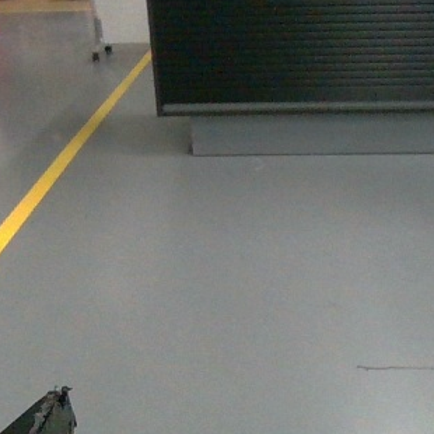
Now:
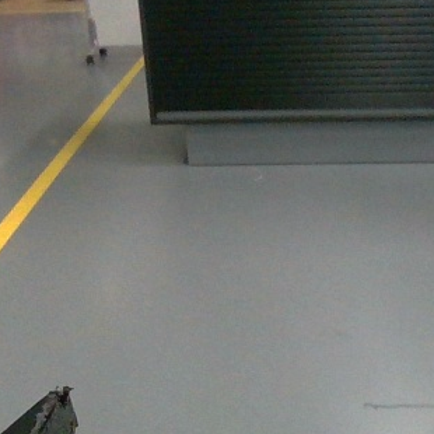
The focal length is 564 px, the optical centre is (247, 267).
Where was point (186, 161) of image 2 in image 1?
[191, 152]
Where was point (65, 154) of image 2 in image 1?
[73, 146]
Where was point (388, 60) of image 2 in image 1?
[385, 55]
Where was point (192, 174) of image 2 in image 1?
[196, 164]
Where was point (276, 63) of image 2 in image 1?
[277, 58]
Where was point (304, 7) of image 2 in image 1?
[304, 4]
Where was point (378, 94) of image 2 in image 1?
[375, 88]
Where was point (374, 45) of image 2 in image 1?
[371, 41]
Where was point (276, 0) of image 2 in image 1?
out of view
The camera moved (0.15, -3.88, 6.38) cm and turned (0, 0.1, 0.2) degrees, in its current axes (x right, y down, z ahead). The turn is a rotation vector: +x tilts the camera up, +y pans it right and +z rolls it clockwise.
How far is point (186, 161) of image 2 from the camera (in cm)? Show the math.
Same point in image 1: (191, 152)
Lens distortion: small
Without the rotation = (191, 152) rotated by (0, -0.1, -0.2) degrees = (190, 152)
Disparity in y = 152 - 161 = -9 px, too small to triangulate
Estimated depth: about 176.1 cm
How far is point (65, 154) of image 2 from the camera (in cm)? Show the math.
Same point in image 1: (73, 146)
Lens distortion: small
Without the rotation = (73, 146) rotated by (0, -0.1, -0.2) degrees = (71, 147)
Disparity in y = 147 - 154 = -7 px, too small to triangulate
Estimated depth: about 182.6 cm
